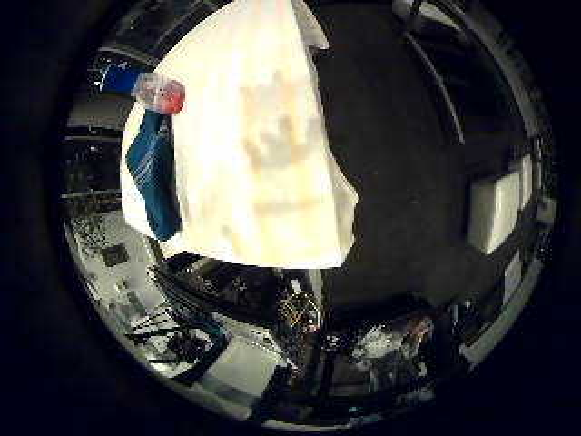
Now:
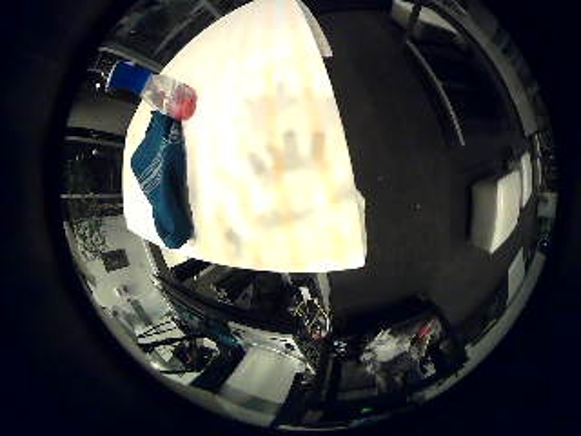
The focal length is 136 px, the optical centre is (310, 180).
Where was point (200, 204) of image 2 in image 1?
[188, 197]
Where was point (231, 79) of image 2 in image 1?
[220, 73]
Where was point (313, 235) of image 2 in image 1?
[292, 231]
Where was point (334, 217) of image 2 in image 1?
[313, 214]
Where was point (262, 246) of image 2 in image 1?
[244, 240]
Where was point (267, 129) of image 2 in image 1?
[250, 124]
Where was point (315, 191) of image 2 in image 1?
[294, 188]
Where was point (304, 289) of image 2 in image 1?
[295, 283]
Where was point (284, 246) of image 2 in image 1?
[264, 241]
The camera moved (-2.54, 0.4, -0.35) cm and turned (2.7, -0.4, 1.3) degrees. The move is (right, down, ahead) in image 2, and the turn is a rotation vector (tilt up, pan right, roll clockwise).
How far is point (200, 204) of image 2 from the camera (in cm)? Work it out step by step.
Match in image 1: (188, 197)
Lens distortion: too large to triangulate
Depth ~ 21.8 cm
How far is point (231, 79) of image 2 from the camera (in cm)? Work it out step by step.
Match in image 1: (220, 73)
Lens distortion: too large to triangulate
Depth ~ 21.7 cm
